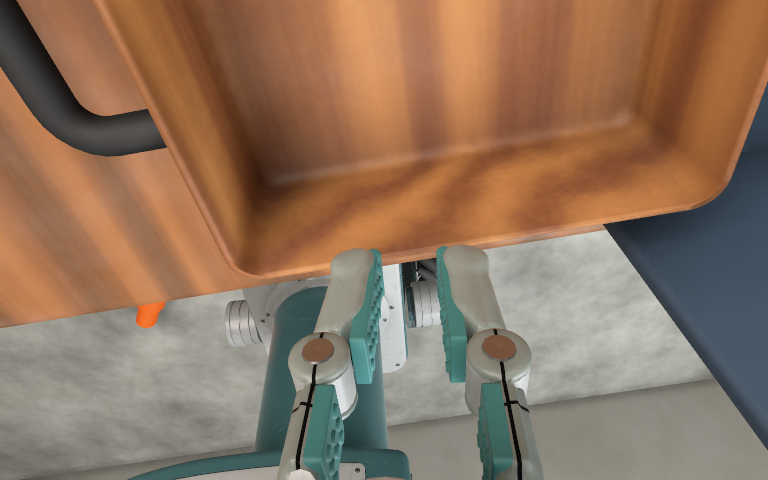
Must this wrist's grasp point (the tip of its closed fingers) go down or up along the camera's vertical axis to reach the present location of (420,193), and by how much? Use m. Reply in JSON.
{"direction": "up", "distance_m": 0.032}

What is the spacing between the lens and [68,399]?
5.338 ft

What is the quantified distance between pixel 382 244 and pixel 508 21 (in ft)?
0.30

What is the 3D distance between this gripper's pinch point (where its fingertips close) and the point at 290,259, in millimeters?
53

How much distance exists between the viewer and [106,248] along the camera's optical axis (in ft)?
0.74

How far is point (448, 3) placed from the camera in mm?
156

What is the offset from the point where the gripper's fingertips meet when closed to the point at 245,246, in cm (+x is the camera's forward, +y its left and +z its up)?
(3.9, 5.4, 1.2)

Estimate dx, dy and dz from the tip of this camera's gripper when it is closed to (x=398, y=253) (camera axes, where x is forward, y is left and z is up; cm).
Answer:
(3.1, 0.2, 1.0)

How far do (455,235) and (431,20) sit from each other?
7.5 centimetres

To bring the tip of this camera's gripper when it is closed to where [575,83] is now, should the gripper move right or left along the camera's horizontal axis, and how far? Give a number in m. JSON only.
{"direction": "right", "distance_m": 0.067}

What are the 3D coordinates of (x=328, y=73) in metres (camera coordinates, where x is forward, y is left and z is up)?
(0.168, 0.020, 0.061)

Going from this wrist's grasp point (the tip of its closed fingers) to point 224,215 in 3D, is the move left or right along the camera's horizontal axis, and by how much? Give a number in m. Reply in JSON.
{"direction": "left", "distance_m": 0.057}

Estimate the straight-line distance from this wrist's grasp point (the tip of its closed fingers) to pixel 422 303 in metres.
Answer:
0.76

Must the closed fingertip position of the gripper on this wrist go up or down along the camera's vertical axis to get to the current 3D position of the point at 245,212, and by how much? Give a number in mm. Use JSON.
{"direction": "up", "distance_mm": 24}

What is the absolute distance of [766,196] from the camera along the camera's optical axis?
0.18 m

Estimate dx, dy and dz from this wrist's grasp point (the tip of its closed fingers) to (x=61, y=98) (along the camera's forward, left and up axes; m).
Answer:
(0.009, 0.097, 0.054)

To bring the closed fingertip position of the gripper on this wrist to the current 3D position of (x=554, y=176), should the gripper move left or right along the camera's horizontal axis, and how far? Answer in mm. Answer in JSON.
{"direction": "right", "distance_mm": 56}

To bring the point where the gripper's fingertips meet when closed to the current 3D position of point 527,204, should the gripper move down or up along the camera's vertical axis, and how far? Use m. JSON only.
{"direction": "up", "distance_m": 0.027}

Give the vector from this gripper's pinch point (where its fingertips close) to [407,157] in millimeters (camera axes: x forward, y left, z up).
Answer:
(71, -3, 49)

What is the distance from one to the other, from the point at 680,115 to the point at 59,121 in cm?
19.4
